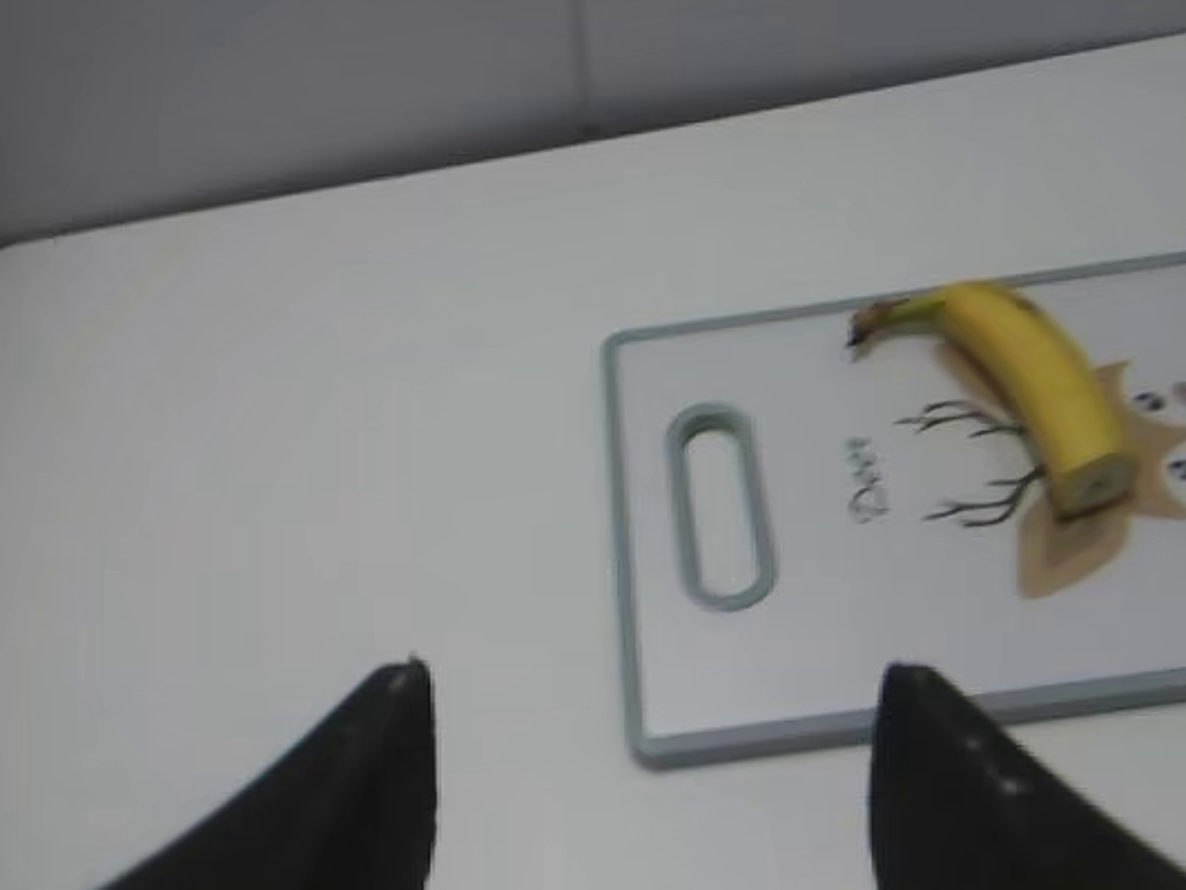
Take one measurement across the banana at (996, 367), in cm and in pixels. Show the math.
True size: about 13.2 cm
Endpoints: (911, 298), (1134, 480)
Size in the image = sqrt((1134 - 911)^2 + (480 - 298)^2) = 288 px
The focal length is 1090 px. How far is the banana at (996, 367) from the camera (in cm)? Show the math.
Distance from the camera = focal length * true size / size in the image = 1090 * 13.2 / 288 = 50.0 cm
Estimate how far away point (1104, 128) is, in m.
0.623
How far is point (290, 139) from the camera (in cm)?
66.9
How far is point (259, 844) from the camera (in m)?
0.082
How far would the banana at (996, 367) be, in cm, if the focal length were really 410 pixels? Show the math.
Distance from the camera = focal length * true size / size in the image = 410 * 13.2 / 288 = 18.8 cm
